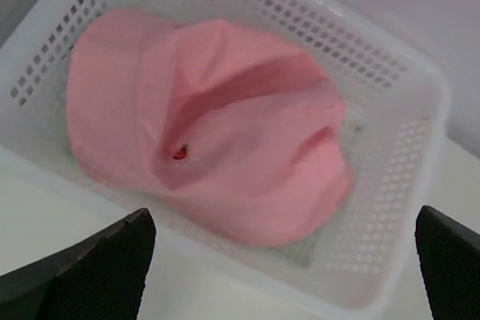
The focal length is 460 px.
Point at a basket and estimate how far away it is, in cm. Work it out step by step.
Position in the image: (390, 229)
Edges: (31, 12), (423, 198)
Size in the image = sqrt((423 - 31)^2 + (198 - 12)^2) = 434 px
Physical size ≈ 35.1 cm
Distance from the camera = focal length * physical size / size in the image = 460 * 35.1 / 434 = 37.2 cm
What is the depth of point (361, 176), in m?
0.47
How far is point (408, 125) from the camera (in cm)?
44.9
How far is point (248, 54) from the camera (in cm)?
41.1
